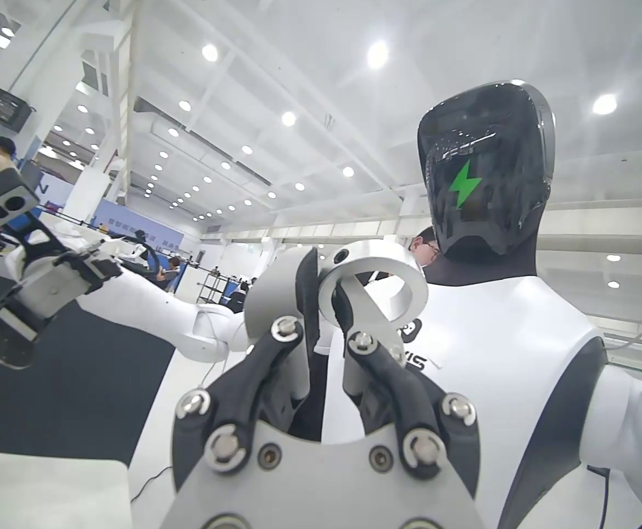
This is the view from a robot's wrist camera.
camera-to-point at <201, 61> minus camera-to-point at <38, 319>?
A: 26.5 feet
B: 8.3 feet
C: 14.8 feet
C
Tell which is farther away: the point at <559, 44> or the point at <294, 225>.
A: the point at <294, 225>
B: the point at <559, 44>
A
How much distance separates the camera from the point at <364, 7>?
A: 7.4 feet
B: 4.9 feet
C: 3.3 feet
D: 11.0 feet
D
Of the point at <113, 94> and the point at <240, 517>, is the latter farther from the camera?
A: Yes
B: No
B
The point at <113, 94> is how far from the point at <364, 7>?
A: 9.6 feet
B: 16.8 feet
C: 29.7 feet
B
